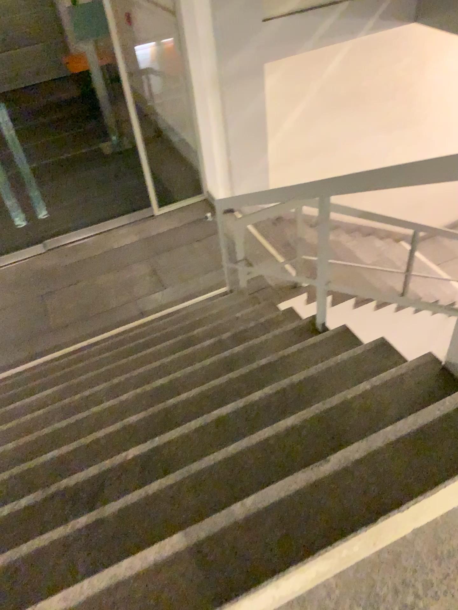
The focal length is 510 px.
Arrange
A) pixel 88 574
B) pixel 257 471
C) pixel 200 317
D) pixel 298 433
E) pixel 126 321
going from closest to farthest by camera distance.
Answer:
pixel 88 574 → pixel 257 471 → pixel 298 433 → pixel 200 317 → pixel 126 321

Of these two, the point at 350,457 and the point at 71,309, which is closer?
the point at 350,457

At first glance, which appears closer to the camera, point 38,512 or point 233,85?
point 38,512

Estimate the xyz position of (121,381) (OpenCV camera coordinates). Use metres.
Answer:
(-0.63, 0.49, 3.00)

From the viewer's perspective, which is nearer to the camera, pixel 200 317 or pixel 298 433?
pixel 298 433

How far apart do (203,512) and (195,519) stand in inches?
1.3

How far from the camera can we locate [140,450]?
209 cm

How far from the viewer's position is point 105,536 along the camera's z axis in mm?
1646

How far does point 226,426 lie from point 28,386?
6.42ft

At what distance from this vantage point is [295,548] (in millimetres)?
1390

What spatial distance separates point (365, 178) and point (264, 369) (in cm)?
107

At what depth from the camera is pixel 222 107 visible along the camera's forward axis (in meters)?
4.94

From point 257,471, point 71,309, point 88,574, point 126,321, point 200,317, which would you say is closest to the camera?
point 88,574

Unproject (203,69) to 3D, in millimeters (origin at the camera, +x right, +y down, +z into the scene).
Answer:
(-232, -2121, 4680)

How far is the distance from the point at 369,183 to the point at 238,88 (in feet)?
11.3

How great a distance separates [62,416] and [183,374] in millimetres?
692

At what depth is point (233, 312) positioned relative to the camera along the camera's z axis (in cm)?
378

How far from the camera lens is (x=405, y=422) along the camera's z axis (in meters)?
1.66

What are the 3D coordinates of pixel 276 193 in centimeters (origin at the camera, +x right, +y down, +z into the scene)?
(24, -52, 248)

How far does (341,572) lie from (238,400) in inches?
44.4

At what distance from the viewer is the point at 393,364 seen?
2.20 metres

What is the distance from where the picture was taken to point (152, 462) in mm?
1999

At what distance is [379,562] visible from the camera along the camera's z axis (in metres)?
1.20
